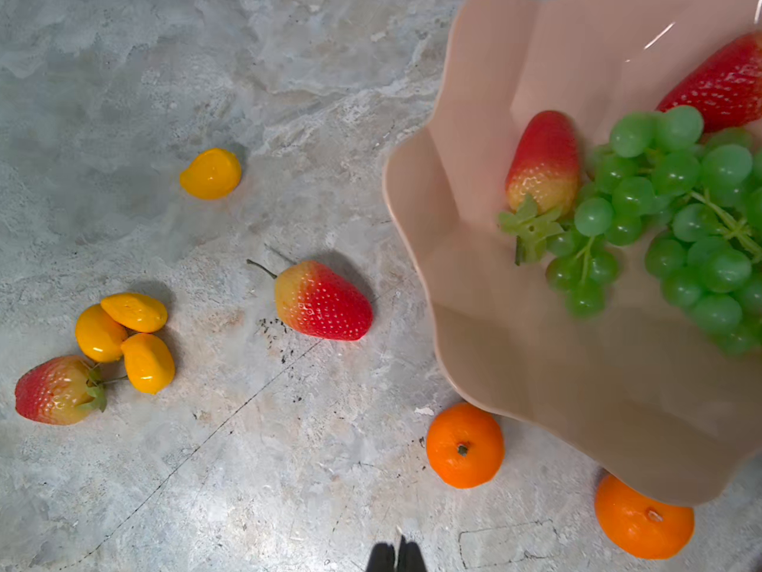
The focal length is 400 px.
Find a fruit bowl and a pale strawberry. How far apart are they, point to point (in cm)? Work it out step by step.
Fruit bowl: at (622, 381), depth ~ 20.6 cm
Pale strawberry: at (320, 305), depth ~ 22.8 cm
Gap across the image ~ 16.4 cm
Depth gap = 22.8 - 20.6 = 2.2 cm
Total distance = sqrt(gap across the image**2 + depth gap**2) = sqrt(16.4**2 + 2.2**2) = 16.5 cm
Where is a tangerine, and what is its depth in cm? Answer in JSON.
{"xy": [646, 526], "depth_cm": 19.1}
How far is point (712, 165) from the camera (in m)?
0.18
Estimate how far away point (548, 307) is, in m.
0.23
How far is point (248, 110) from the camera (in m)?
0.28
